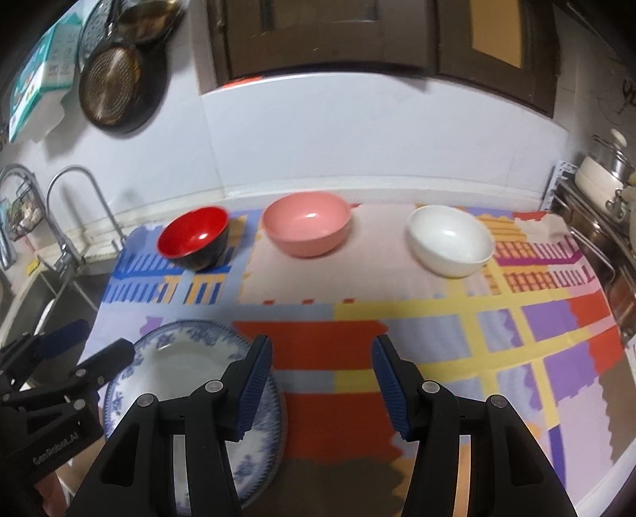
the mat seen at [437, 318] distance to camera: 10.1 inches
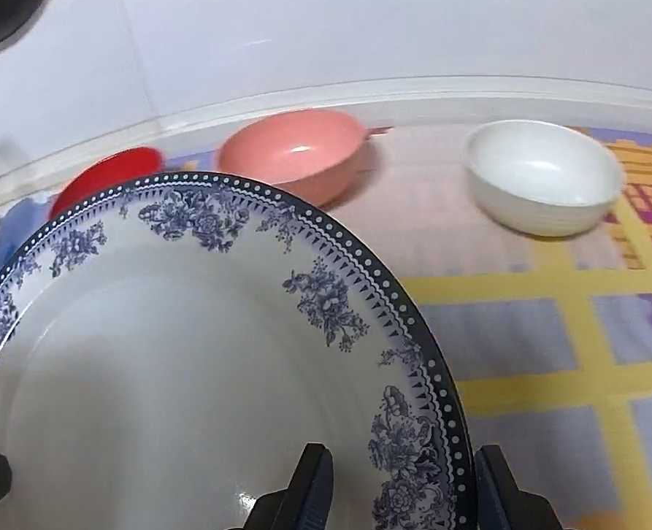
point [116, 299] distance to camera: 6.2 inches
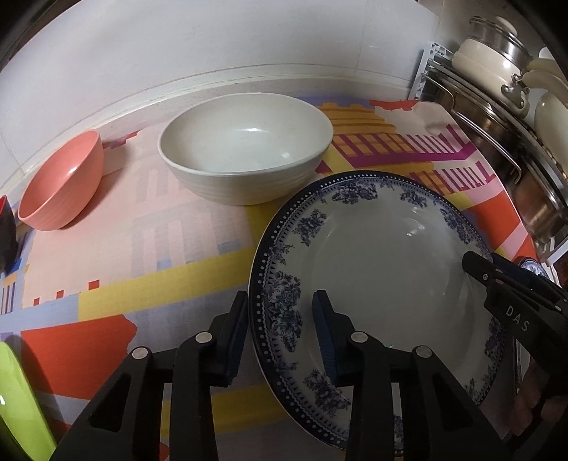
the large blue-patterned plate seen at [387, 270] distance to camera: 5.3 inches
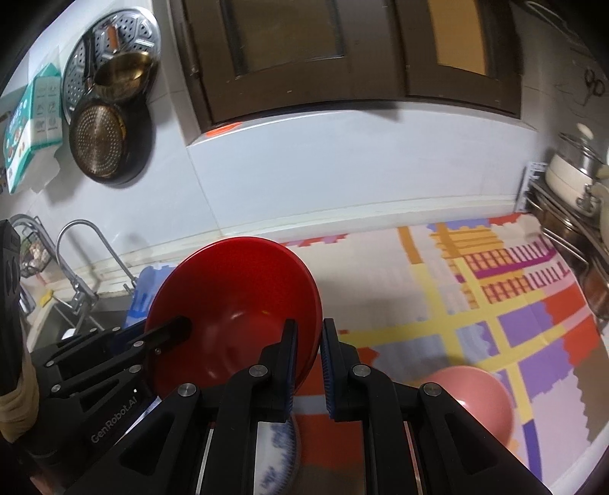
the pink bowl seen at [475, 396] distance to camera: 6.7 inches
